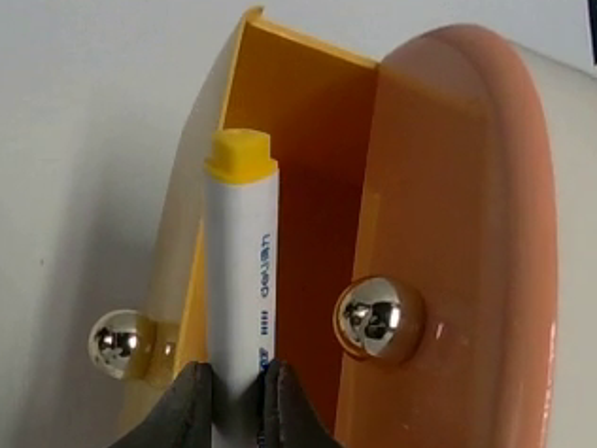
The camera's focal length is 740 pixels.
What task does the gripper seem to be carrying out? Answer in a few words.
Moving a marker into or out of an open case

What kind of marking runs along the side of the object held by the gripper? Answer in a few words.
Dark blue printed lettering

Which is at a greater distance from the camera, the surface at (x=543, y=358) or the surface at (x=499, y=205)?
the surface at (x=499, y=205)

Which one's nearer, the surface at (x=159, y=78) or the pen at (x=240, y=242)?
the pen at (x=240, y=242)

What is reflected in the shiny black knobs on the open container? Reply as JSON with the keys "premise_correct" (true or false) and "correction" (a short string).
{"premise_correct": false, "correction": "The shiny knobs are silver, not black."}

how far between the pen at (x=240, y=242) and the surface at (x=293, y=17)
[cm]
38.2 cm

